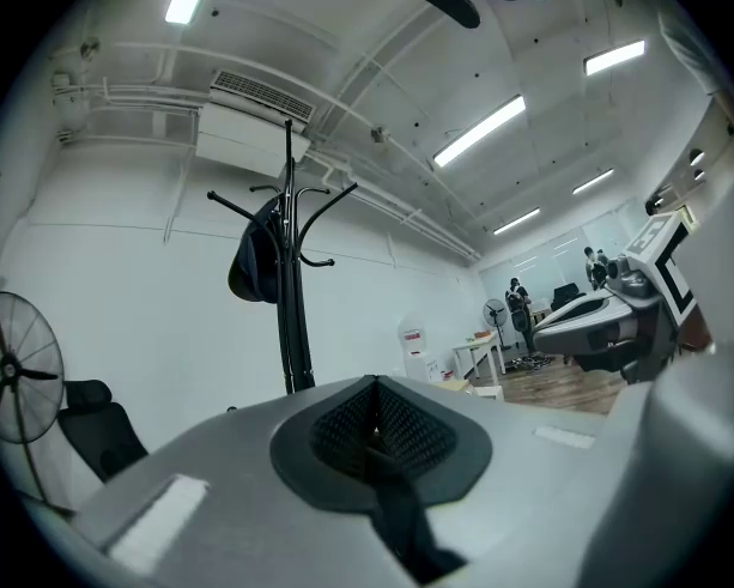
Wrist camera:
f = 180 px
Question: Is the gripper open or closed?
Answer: It can't be told clearly

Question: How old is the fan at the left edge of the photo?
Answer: The photo can't show how old the fan is, so I can't tell.

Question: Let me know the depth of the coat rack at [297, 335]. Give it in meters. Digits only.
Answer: 0.33

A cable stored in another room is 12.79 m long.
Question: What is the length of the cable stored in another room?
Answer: The cable stored in another room is 12.79 m long.

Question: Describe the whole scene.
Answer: This is a wide fisheye view of a white-walled room with exposed pipes and long bright lights on the ceiling. A black stand with curved hooks rises near the middle, with fans, dark chairs and a white table around the room. Grey robotic equipment is on the right, and people are visible in the background.

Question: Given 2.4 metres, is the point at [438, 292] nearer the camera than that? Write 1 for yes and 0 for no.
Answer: 0

